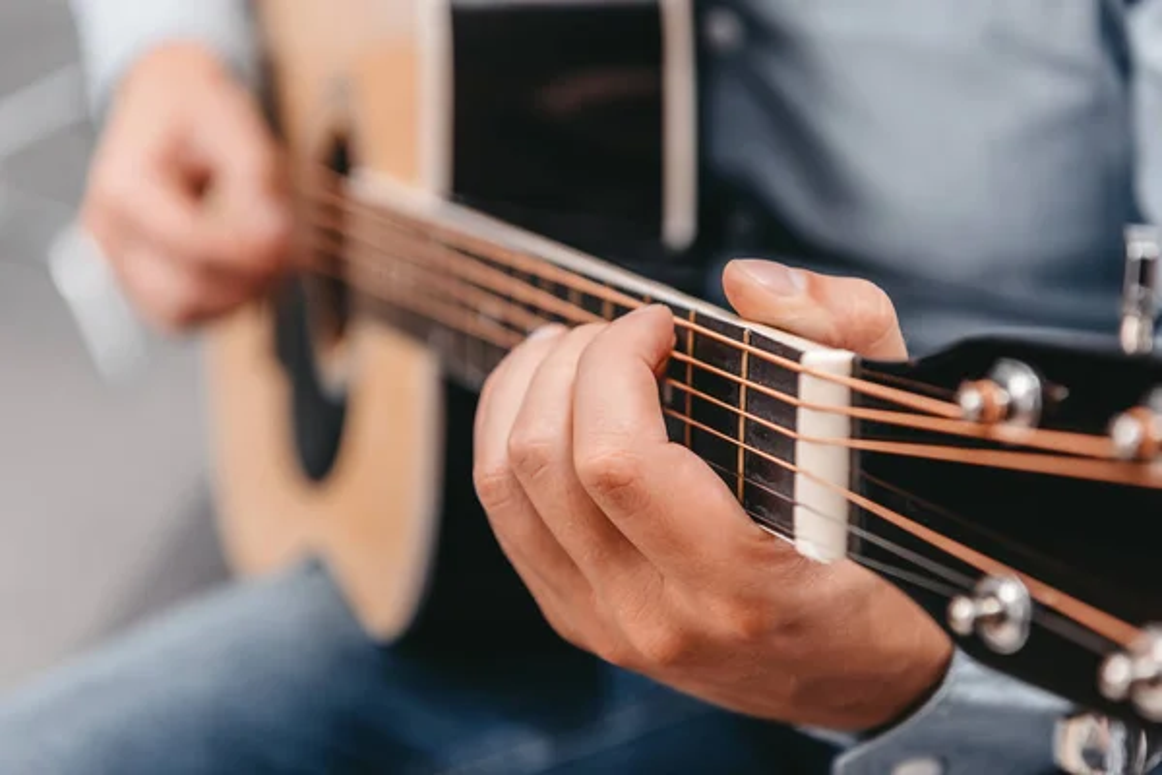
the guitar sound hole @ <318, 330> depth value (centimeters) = 66
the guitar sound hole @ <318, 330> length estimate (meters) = 0.11
